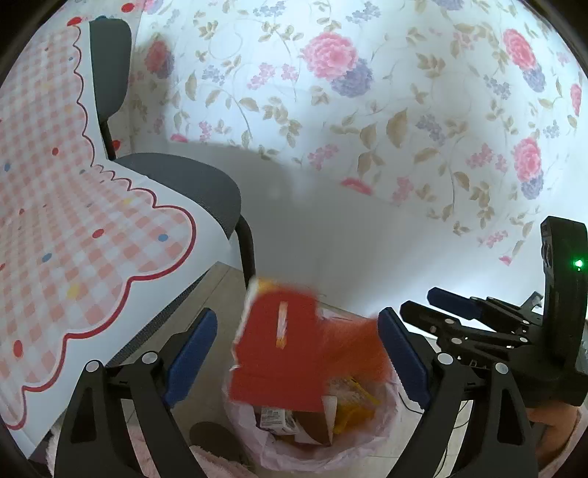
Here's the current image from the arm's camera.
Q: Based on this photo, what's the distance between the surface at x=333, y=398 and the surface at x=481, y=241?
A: My estimate is 50.3cm.
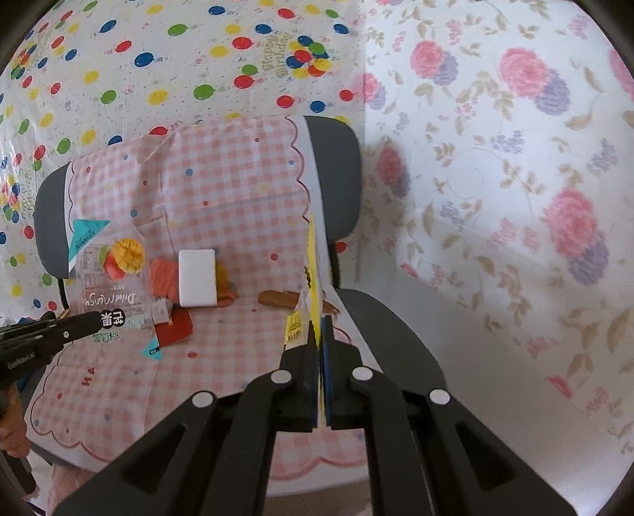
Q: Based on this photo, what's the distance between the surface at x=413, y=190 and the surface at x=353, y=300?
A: My estimate is 33.0cm.
